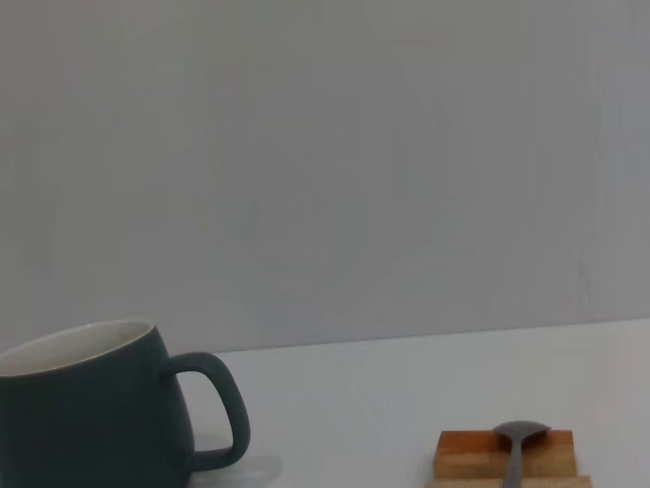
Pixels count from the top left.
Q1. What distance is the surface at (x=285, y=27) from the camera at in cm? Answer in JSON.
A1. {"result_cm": 46.8}

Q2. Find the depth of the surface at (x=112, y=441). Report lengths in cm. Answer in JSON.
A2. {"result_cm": 28.3}

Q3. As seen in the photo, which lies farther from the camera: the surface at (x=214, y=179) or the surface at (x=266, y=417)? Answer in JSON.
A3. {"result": "surface at (x=214, y=179)"}

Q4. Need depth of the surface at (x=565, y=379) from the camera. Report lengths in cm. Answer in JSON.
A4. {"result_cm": 39.5}

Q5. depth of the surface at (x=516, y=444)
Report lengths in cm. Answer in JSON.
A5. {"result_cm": 28.2}

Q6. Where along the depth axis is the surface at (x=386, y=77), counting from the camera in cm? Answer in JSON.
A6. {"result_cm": 46.8}

